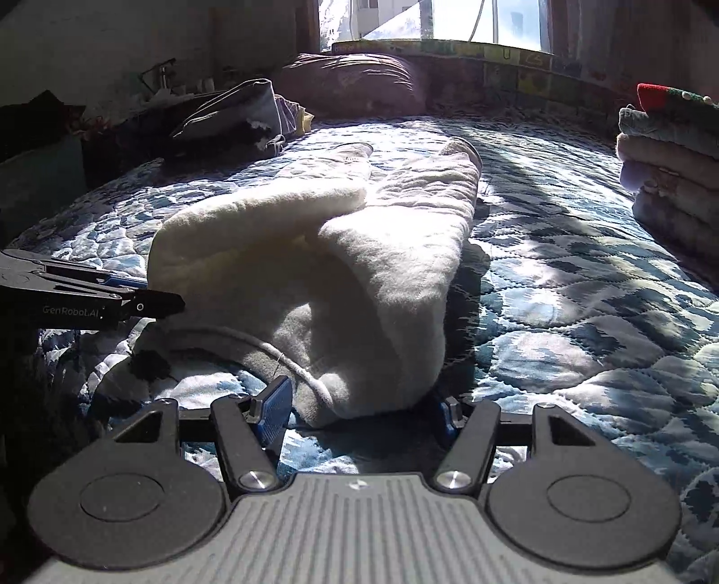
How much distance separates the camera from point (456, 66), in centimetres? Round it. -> 135 centimetres
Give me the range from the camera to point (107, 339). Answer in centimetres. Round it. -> 19 centimetres
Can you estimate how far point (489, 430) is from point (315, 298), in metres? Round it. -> 0.11 metres
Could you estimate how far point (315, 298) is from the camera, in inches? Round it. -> 7 inches
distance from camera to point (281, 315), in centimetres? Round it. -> 17 centimetres
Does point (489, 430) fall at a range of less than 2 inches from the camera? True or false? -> false
